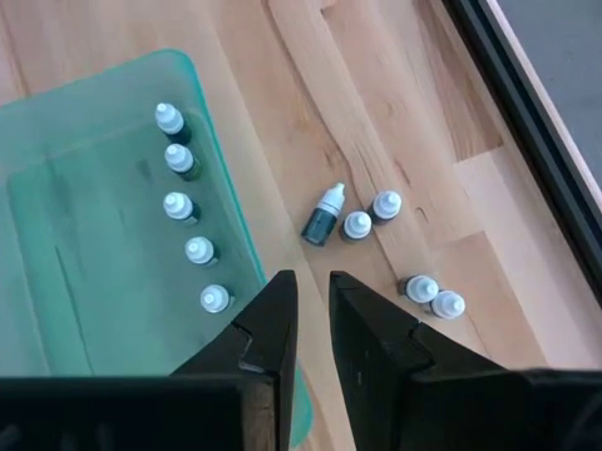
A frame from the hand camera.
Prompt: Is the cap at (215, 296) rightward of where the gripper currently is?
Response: nope

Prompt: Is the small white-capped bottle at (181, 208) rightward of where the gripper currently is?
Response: nope

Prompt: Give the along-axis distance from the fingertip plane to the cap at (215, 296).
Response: 5.1 inches from the fingertips.

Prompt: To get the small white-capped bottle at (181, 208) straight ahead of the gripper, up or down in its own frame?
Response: Move the gripper down.

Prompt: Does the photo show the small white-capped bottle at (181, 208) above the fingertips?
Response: Yep.

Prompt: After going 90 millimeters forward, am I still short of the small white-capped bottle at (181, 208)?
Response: yep

